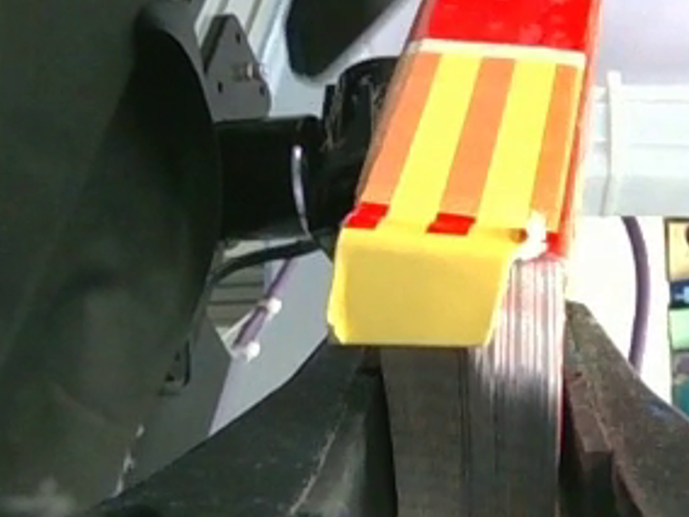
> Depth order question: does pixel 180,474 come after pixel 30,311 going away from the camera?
No.
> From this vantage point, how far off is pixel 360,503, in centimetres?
Approximately 9.9cm.
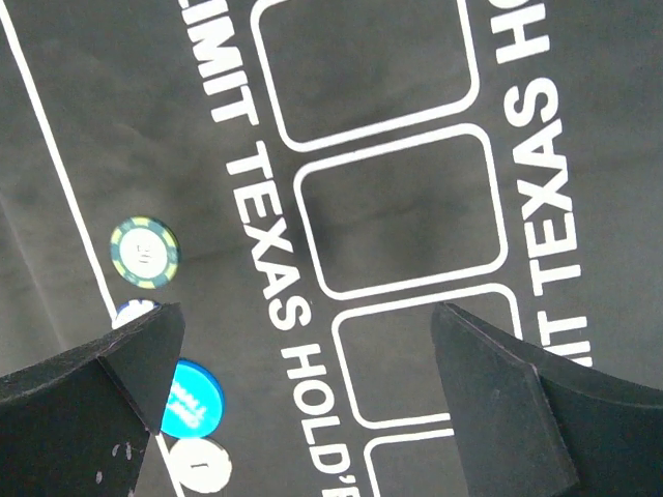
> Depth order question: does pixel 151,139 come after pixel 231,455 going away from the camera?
No.
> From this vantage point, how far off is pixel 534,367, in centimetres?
Approximately 8.9cm.
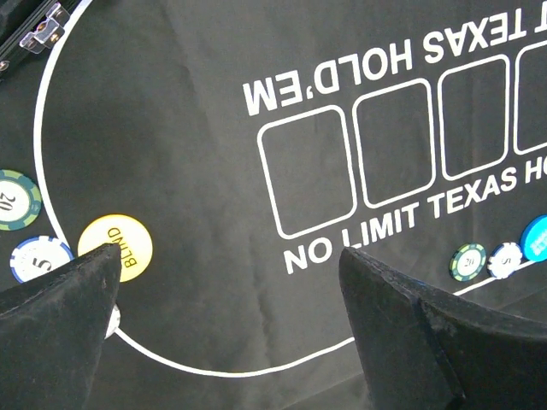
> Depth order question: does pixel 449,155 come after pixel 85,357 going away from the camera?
Yes.
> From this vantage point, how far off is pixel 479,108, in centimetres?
Approximately 33.2cm.
